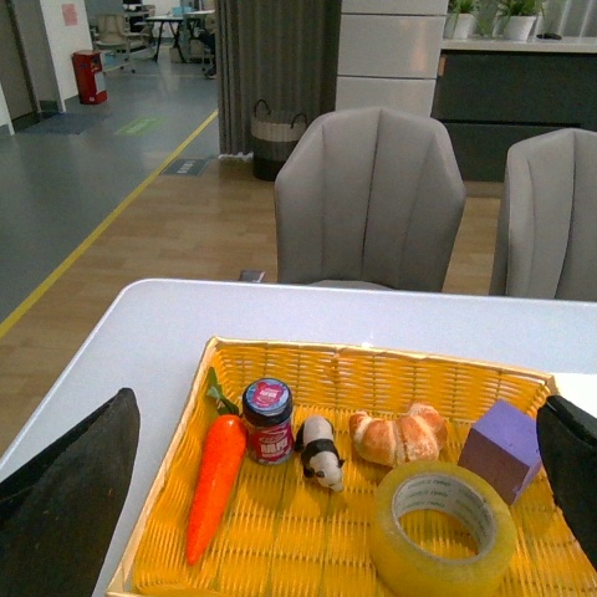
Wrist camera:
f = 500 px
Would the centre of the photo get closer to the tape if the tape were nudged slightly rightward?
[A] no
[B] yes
[A]
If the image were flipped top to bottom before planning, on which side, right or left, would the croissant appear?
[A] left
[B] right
[B]
